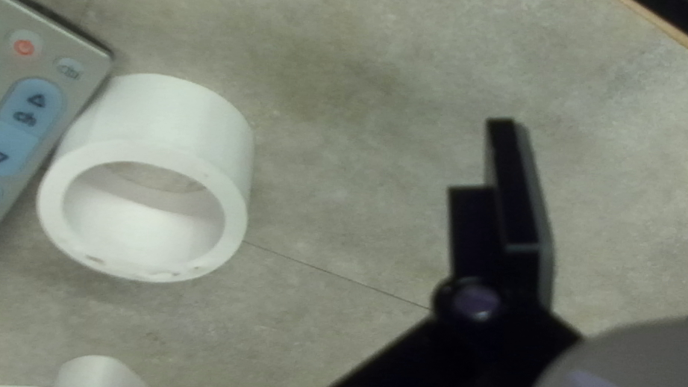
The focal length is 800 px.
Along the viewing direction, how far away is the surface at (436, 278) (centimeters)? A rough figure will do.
I'd say 36 centimeters.
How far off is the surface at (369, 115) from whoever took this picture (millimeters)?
About 302 millimeters.
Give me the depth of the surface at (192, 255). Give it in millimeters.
The depth is 295 millimeters.
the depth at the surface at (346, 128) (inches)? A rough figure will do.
Depth: 12 inches.
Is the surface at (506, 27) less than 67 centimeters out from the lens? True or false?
true
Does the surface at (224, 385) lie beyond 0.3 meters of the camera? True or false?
true
